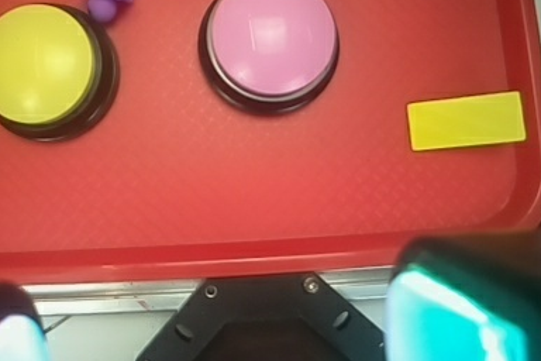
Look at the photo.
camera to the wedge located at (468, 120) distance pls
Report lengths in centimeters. 28 cm.
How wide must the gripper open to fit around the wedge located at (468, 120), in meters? 0.03 m.
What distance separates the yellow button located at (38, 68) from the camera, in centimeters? 26 cm.
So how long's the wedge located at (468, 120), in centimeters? 7 cm.
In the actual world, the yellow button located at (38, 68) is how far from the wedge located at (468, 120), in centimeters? 26 cm.
